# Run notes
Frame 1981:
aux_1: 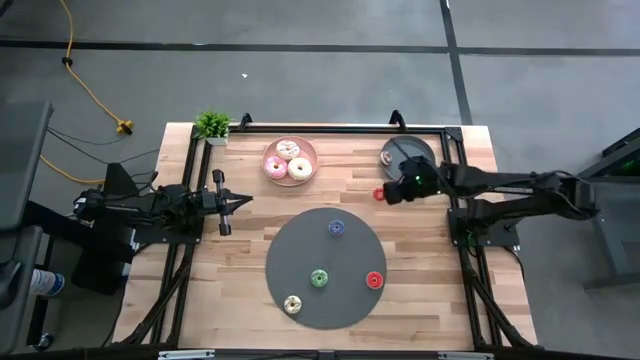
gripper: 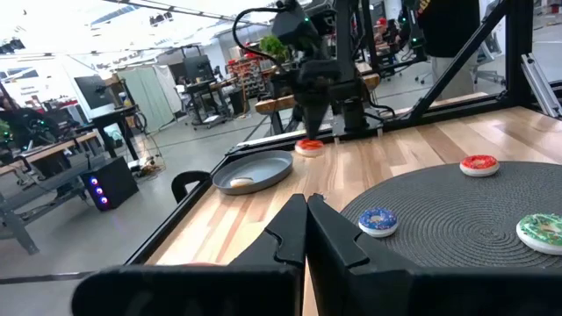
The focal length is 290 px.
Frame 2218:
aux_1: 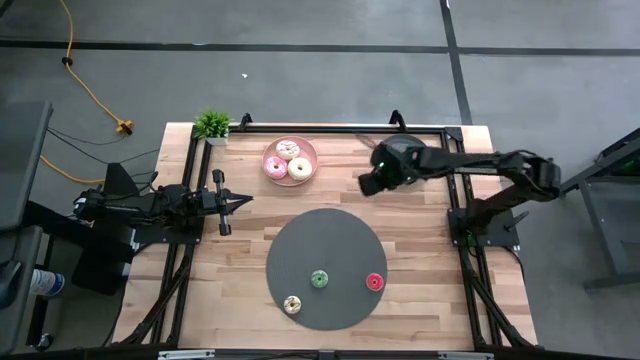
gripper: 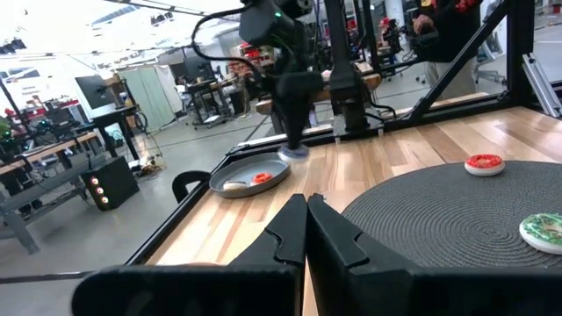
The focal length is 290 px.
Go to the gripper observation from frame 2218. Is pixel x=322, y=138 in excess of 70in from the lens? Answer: no
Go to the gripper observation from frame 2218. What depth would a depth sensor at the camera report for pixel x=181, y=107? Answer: I'd say 198.2in.
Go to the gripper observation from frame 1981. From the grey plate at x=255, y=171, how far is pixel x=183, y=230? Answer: Around 9.4in, point to point.
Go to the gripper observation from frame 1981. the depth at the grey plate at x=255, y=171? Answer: The grey plate at x=255, y=171 sits about 28.3in away.
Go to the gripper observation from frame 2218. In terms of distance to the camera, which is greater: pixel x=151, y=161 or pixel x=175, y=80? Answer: Pixel x=175, y=80 is further.
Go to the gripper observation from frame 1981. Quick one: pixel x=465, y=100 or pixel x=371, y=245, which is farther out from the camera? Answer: Pixel x=465, y=100 is farther.
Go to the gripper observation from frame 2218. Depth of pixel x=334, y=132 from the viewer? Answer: Estimated at 30.2in.
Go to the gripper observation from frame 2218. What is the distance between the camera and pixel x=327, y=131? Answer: Roughly 32.0in from the viewpoint.
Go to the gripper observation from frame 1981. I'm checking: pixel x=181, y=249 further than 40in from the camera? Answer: no
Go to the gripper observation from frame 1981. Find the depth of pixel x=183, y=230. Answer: 21.2in, roughly.
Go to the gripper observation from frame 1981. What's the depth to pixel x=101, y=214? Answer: Maybe 124.1in.
